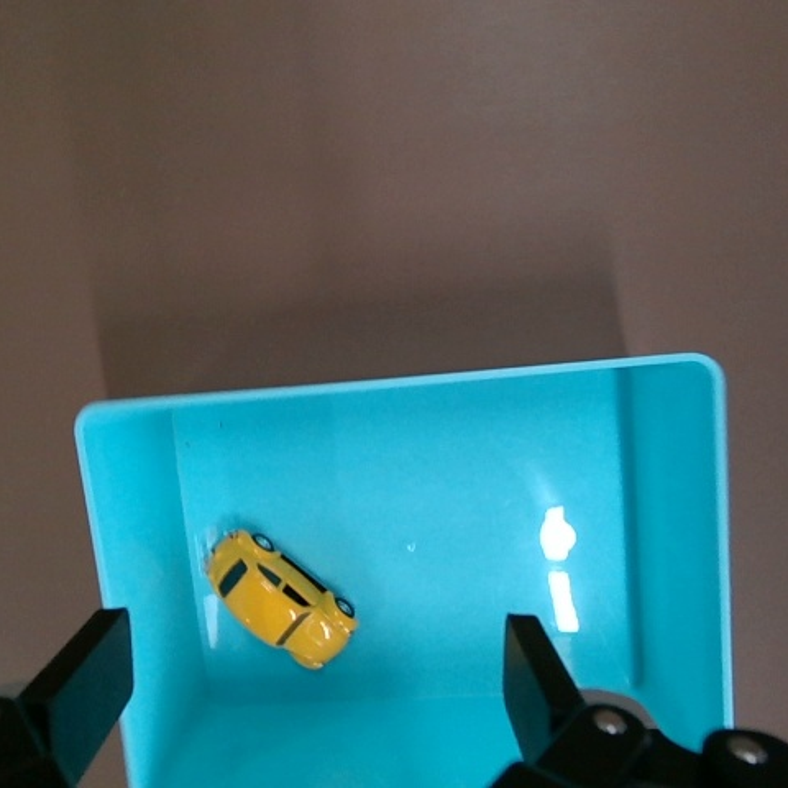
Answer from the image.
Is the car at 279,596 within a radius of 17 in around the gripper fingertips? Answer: Yes.
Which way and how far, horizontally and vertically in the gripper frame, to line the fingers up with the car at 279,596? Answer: 1.6 in left and 3.6 in down.
